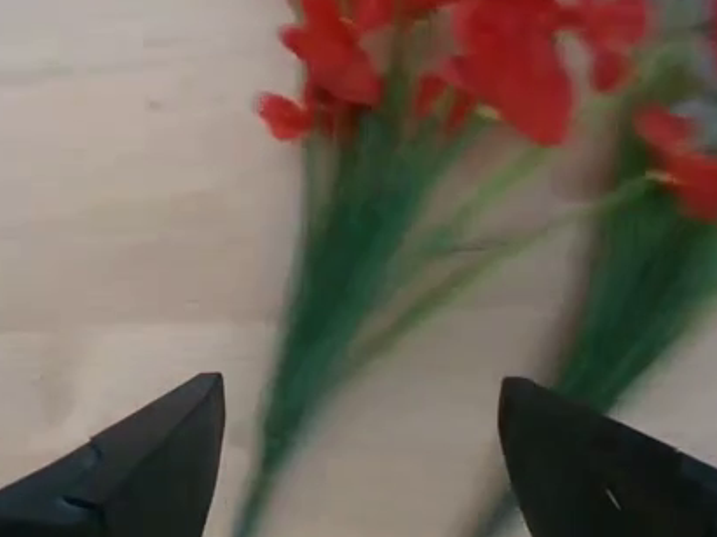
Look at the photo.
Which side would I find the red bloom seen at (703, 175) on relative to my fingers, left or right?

right

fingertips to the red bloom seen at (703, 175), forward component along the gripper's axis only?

0.066 meters

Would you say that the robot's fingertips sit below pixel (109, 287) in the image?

yes

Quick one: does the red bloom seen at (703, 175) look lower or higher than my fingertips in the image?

higher

